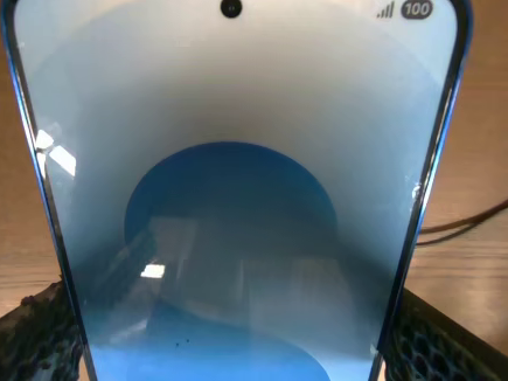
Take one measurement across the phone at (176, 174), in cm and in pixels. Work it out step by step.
Physical size ≈ 7.9 cm
Edge pixels: (37, 174), (433, 174)
Apparent size = 433 − 37 = 396 px
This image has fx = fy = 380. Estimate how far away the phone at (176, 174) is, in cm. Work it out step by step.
Distance from the camera = focal length × physical size / apparent size = 380 × 7.9 / 396 = 7.6 cm
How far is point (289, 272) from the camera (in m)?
0.09
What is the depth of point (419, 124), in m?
0.07
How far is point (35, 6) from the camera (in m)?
0.06
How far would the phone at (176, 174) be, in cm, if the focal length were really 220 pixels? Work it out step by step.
Distance from the camera = focal length × physical size / apparent size = 220 × 7.9 / 396 = 4.4 cm
